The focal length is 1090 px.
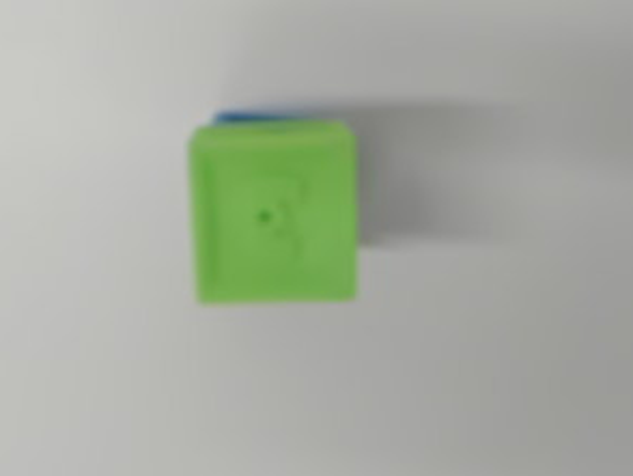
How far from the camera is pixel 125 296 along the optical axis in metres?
0.468

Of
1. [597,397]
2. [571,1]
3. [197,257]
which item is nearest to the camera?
[197,257]

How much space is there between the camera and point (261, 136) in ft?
1.188

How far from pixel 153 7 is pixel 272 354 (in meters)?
0.152

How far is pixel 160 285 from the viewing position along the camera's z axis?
1.533 feet

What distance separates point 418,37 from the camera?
0.452 metres

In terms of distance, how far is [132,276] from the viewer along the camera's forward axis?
0.466 m

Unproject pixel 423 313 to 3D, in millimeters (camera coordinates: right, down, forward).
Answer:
(46, 33, 473)

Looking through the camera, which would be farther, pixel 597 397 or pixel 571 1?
pixel 597 397

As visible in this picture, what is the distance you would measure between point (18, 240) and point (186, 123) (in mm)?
88

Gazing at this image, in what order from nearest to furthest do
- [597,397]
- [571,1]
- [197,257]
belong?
1. [197,257]
2. [571,1]
3. [597,397]

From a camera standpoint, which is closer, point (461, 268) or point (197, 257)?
point (197, 257)

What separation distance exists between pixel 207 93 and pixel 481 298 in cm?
14.5

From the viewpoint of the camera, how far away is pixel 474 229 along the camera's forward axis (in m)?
0.467

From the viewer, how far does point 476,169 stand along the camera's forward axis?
0.462m

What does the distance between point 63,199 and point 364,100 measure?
132mm

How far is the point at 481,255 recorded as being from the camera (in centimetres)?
46.9

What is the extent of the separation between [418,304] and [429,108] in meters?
0.083

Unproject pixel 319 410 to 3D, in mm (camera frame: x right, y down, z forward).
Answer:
(2, 76, 480)

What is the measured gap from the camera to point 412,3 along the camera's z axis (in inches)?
17.69

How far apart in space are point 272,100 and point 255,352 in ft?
0.355

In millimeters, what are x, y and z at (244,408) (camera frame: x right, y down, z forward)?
(-32, 75, 479)
